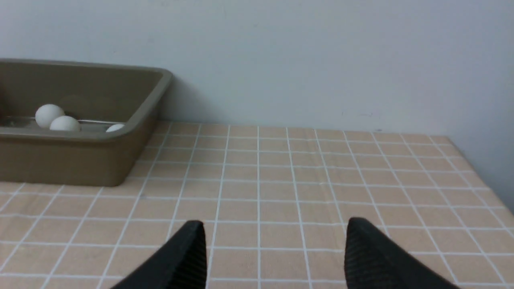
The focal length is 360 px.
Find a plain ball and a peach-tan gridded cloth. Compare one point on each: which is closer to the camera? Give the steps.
Plain ball: pixel (49, 111), depth ~ 54.1 cm
Peach-tan gridded cloth: pixel (275, 184), depth ~ 47.8 cm
Depths: 47.8 < 54.1
Closer: peach-tan gridded cloth
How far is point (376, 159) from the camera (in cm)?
54.6
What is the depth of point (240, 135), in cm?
58.8
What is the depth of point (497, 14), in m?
0.521
